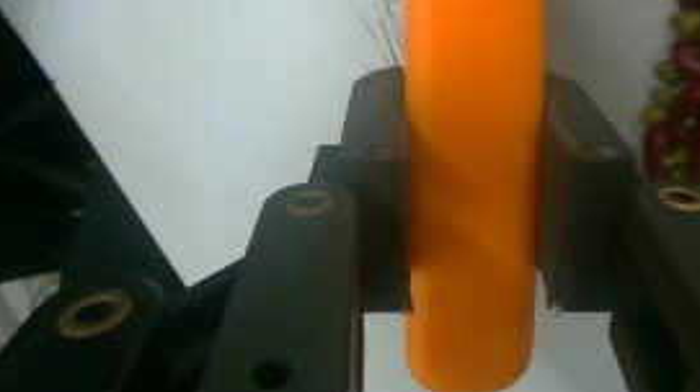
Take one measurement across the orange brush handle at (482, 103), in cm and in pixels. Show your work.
Physical size ≈ 1.8 cm
Endpoints: (406, 103), (541, 103)
Size in the image = 541 − 406 = 135 px
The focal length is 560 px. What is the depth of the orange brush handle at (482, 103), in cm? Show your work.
Distance from the camera = focal length × physical size ÷ size in the image = 560 × 1.8 ÷ 135 = 7.5 cm
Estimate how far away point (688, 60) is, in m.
0.118
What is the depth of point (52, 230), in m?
0.484
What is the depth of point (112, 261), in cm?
38.7
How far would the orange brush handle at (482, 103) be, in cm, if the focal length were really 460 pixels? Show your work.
Distance from the camera = focal length × physical size ÷ size in the image = 460 × 1.8 ÷ 135 = 6.1 cm
